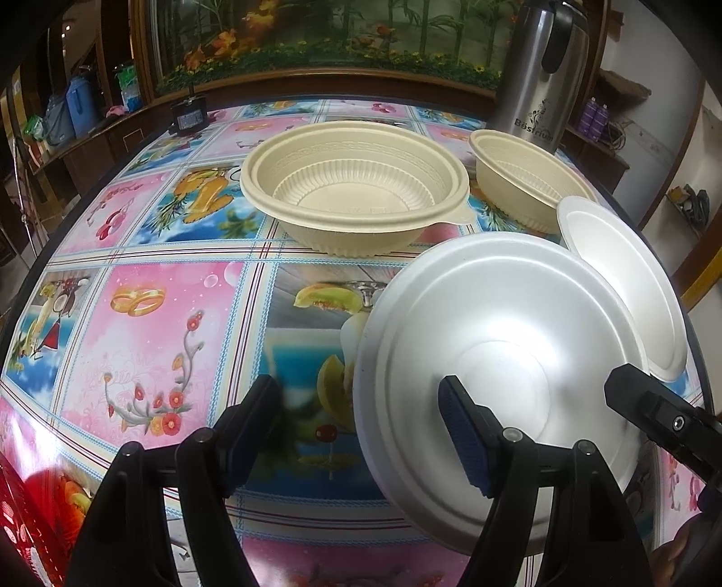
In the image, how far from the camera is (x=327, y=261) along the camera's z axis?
0.557ft

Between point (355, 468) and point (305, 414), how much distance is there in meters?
0.033

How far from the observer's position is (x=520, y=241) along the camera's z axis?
0.112m

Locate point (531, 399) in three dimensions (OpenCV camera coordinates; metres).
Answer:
(0.092, 0.049, 0.120)

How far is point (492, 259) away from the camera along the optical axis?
0.116 metres

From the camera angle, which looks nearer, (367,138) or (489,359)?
(489,359)

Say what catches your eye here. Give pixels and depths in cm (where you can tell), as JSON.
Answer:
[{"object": "small white foam bowl", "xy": [622, 280]}, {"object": "big beige ribbed bowl", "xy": [356, 190], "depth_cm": 21.4}, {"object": "large white foam bowl", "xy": [496, 342], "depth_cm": 13.3}, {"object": "patterned tablecloth", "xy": [158, 316], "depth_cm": 14.0}, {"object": "tall steel flask", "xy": [541, 81]}, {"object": "smaller beige bowl", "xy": [518, 180], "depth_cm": 16.9}]

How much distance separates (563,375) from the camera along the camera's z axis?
0.396ft

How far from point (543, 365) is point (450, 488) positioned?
0.085m

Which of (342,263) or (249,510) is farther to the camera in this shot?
(342,263)

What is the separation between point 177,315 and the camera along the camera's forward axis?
14.2 cm

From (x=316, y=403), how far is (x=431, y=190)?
152mm

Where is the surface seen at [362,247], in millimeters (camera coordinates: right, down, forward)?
(3, -32, 149)

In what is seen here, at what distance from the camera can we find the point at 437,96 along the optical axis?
825mm

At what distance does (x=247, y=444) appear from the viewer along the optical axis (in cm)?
8.3

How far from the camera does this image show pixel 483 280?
12.1cm

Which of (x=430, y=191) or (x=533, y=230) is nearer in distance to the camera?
(x=430, y=191)

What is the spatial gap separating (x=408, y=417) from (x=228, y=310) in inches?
4.40
